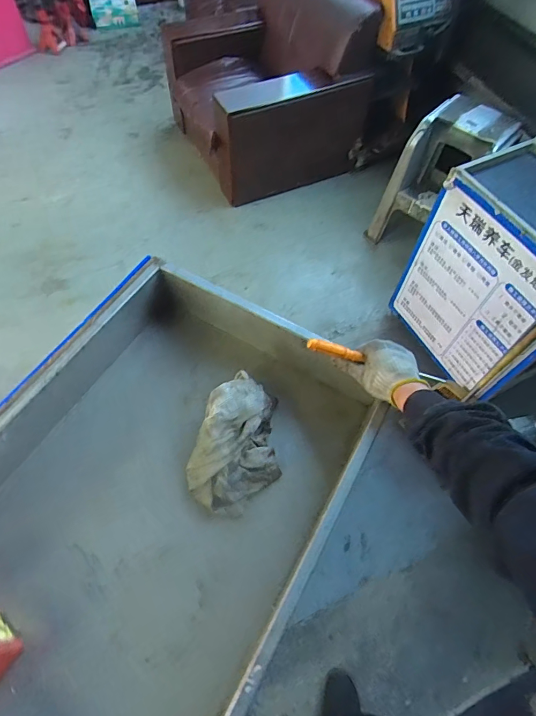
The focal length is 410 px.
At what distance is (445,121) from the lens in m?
1.816

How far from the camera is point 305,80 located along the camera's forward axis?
228.2 cm

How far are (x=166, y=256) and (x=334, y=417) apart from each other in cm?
156.5

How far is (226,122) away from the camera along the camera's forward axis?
6.438 feet

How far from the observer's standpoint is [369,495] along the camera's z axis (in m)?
1.529

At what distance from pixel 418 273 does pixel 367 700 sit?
4.891ft

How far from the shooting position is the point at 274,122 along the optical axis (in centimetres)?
196.3

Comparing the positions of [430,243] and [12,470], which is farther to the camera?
[430,243]

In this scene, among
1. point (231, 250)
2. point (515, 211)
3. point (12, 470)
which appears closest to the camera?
point (12, 470)

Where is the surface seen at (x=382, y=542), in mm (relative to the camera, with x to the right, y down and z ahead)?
(412, 661, 1484)

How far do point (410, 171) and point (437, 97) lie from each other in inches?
27.18

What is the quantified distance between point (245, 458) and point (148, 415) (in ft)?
0.681

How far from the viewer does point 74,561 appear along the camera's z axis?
67.8 centimetres

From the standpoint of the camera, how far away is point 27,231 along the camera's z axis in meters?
2.292

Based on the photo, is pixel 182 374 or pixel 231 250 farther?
pixel 231 250

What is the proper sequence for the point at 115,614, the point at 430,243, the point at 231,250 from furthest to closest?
the point at 231,250
the point at 430,243
the point at 115,614

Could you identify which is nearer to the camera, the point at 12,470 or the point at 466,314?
the point at 12,470

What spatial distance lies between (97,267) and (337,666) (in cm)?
191.8

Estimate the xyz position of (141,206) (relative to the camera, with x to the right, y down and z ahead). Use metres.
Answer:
(-0.724, -0.866, 2.379)

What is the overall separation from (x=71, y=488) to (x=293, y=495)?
393 mm

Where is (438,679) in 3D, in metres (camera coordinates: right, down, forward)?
(0.551, 1.036, 1.339)

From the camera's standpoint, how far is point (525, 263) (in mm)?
1248

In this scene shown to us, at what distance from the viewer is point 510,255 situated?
1.288 metres
